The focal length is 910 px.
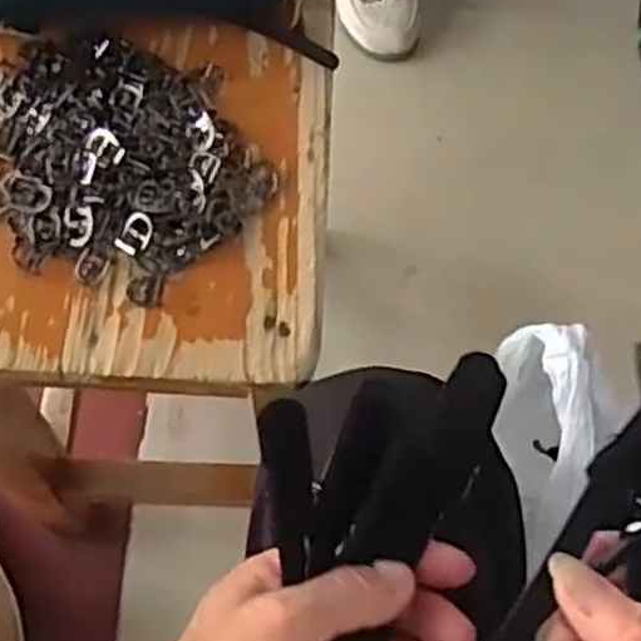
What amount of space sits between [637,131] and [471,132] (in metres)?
0.185

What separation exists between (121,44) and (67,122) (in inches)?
2.41

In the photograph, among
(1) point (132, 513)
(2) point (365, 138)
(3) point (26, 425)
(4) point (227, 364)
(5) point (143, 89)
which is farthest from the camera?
(2) point (365, 138)

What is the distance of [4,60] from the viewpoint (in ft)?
1.675

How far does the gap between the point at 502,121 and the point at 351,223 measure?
0.755 feet

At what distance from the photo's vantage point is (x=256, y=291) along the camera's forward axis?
0.456 m

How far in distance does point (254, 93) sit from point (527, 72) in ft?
2.001

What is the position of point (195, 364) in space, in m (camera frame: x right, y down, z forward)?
(-0.062, 0.021, 0.441)

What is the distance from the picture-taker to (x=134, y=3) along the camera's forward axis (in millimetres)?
506

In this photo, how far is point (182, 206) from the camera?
1.526 feet

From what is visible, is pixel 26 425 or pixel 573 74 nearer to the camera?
pixel 26 425

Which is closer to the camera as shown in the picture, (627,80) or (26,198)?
(26,198)

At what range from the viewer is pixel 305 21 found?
526 mm

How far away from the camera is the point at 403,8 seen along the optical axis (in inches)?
39.79

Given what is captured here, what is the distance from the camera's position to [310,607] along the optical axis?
299 millimetres

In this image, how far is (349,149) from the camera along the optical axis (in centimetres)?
93.6

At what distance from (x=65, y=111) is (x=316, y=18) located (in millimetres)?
158

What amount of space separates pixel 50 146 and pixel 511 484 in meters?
0.297

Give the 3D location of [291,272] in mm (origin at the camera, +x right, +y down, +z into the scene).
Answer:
(-15, -24, 460)

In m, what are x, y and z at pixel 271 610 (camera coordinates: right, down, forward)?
(-0.016, 0.094, 0.297)

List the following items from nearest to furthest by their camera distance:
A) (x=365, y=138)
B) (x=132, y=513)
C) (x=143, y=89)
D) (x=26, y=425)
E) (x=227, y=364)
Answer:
(x=227, y=364), (x=143, y=89), (x=26, y=425), (x=132, y=513), (x=365, y=138)

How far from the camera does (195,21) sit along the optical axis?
53.2 cm

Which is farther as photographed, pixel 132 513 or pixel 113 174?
pixel 132 513
